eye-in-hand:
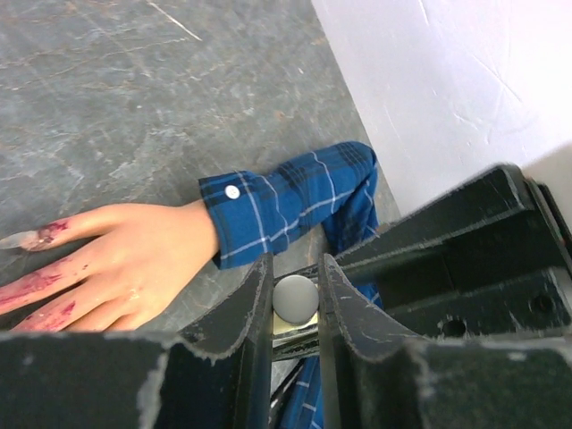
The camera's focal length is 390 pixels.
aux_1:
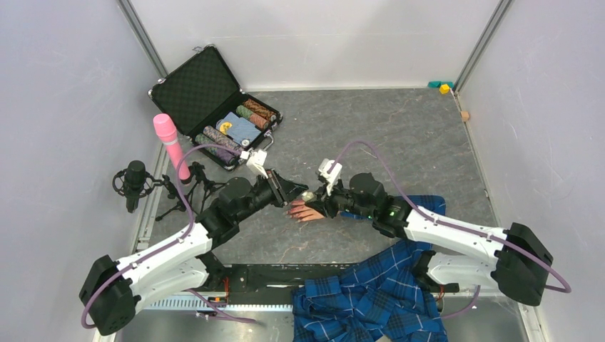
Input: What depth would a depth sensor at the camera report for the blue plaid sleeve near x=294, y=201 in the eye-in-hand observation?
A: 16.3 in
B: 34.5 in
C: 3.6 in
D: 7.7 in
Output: A
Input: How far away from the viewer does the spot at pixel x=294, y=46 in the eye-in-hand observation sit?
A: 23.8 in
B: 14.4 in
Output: A
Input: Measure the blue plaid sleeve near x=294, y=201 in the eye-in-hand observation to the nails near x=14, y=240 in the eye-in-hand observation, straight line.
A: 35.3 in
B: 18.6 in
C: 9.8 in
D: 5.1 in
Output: C
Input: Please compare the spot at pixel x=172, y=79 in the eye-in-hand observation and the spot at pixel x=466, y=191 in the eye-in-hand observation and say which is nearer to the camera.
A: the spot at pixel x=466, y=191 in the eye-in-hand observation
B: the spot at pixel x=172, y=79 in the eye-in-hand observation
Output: A
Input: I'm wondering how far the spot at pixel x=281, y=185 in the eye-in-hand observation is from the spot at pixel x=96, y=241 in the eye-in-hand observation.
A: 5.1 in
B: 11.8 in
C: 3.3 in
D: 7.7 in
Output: D
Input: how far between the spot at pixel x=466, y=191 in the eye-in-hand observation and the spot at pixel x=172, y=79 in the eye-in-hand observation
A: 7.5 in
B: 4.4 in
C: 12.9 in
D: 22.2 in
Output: C
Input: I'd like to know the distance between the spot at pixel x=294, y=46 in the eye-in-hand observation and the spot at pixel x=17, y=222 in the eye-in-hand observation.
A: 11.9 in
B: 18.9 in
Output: B
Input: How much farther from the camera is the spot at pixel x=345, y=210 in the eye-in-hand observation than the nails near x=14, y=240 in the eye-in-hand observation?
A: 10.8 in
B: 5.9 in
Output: A
